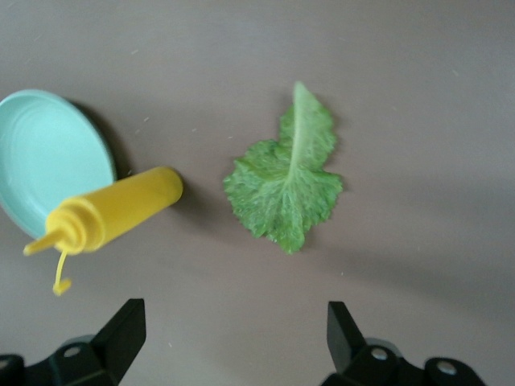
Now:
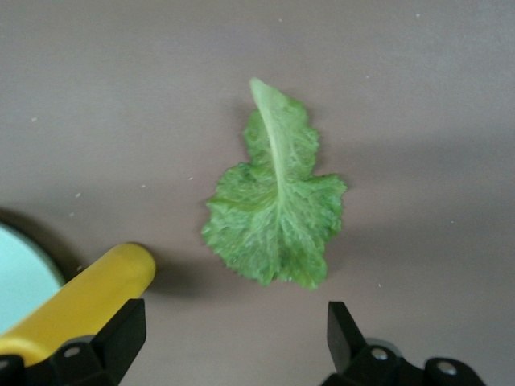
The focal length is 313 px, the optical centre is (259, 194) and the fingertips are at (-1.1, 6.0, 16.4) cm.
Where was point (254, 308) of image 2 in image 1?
[242, 251]
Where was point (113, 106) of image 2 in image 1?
[192, 61]
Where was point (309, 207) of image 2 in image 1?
[309, 193]
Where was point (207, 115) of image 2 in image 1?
[258, 94]
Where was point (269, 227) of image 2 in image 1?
[273, 195]
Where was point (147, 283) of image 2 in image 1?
[173, 201]
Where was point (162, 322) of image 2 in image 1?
[173, 234]
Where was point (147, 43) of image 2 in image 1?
[234, 21]
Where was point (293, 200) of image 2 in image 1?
[298, 183]
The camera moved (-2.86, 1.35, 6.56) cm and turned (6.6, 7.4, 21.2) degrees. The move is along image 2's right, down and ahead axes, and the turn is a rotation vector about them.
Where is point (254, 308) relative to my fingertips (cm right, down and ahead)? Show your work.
Match in image 1: (242, 251)
Lens distortion: small
With the camera's turn undone = (242, 251) rotated by (-6.6, -7.4, -21.2) degrees = (230, 299)
Disparity in x = 230 - 254 = -24 px
Pixels from centre = 230 - 259 = -29 px
Depth = (focal length * move right - pixels from centre * move ahead) / disparity = (313 * (-2.86) - (-29) * 6.56) / (-24) = (-895.18 - (-190.24)) / (-24) = -704.94 / (-24) = 29.4 cm
Right of the camera = (x - centre x) * depth / focal length = (254 - 259) * 29.4 / 313 = -0.5 cm
Down from the camera = (y - centre y) * depth / focal length = (308 - 194) * 29.4 / 313 = 10.7 cm
From the fingertips = (right, down, depth) - fingertips = (-0.5, 10.7, 29.4) - (-1.1, 6.0, 16.4) = (0.6, 4.7, 13.0) cm
Between the fingers? no
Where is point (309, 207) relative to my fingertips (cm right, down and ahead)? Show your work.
Match in image 1: (309, 193)
Lens distortion: small
With the camera's turn undone = (309, 193) rotated by (-6.6, -7.4, -21.2) degrees = (272, 218)
Disparity in x = 272 - 309 = -37 px
Pixels from centre = 272 - 259 = 13 px
Depth = (focal length * move right - pixels from centre * move ahead) / disparity = (313 * (-2.86) - 13 * 6.56) / (-37) = (-895.18 - 85.28) / (-37) = -980.46 / (-37) = 26.5 cm
Right of the camera = (x - centre x) * depth / focal length = (309 - 259) * 26.5 / 313 = 4.2 cm
Down from the camera = (y - centre y) * depth / focal length = (207 - 194) * 26.5 / 313 = 1.1 cm
From the fingertips = (right, down, depth) - fingertips = (4.2, 1.1, 26.5) - (-1.1, 6.0, 16.4) = (5.3, -4.9, 10.1) cm
Between the fingers? no
